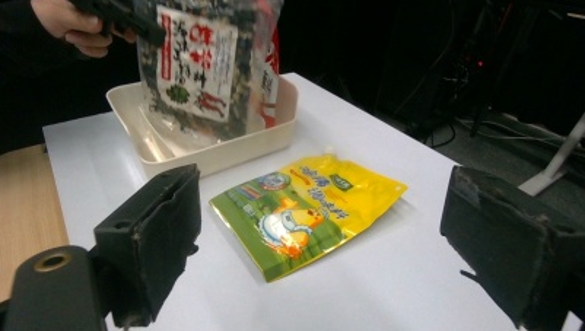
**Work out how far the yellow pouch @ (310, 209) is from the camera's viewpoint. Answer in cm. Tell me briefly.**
I'd estimate 35.8 centimetres.

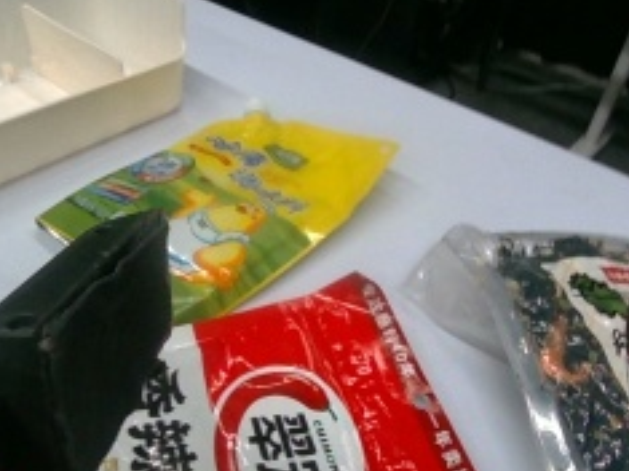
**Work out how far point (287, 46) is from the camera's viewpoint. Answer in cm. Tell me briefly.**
I'd estimate 59.4 centimetres.

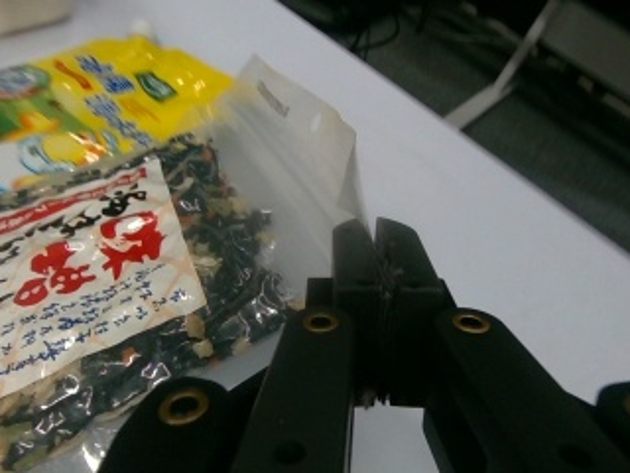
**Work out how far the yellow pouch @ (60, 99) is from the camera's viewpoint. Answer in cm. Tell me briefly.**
I'd estimate 28.6 centimetres.

